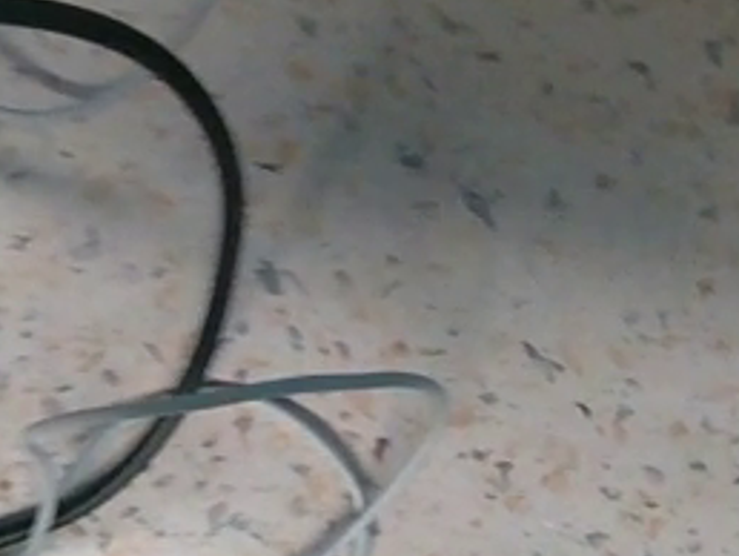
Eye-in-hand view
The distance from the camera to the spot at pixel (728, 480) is 16.7cm.
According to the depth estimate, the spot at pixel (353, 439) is 16.5cm from the camera.
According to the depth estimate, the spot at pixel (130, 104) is 15.9cm from the camera.
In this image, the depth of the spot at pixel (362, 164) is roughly 16.1cm.
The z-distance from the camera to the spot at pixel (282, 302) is 16.3cm.
